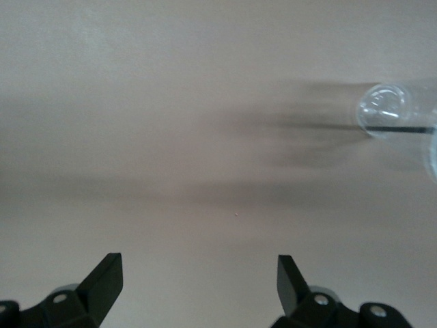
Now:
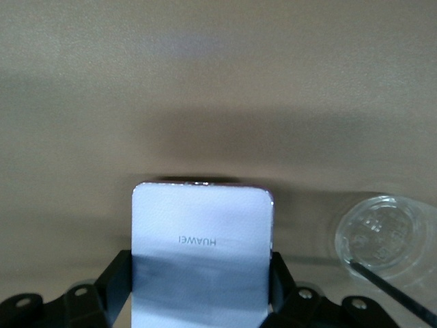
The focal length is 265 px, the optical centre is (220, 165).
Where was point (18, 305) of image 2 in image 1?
on the gripper
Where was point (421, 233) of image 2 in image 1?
[406, 106]
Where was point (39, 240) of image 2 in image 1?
[193, 121]
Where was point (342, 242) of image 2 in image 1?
[360, 114]
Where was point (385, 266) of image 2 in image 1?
[385, 129]
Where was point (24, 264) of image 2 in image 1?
[185, 136]
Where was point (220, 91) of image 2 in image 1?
[292, 29]
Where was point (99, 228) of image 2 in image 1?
[226, 112]
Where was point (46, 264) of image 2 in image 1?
[196, 136]
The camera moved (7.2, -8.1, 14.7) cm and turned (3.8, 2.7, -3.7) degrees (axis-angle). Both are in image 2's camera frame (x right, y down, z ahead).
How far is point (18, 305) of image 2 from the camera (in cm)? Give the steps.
Same point in image 1: it moves with the camera, so can't triangulate
Depth ≈ 9.9 cm
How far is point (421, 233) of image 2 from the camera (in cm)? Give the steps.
Same point in image 1: (406, 106)
Lens distortion: small
With the camera's turn undone = (406, 106) rotated by (-3.8, -2.7, 3.7) degrees = (389, 137)
Disparity in y = 137 − 233 = -96 px
Pixels from centre = 137 − 165 = -28 px
Depth = (focal length × move down − pixels from centre × move ahead) / disparity = (265 × (-8.1) − (-28) × 14.7) / (-96) = (-2146.5 − (-411.6)) / (-96) = -1734.9 / (-96) = 18.1 cm
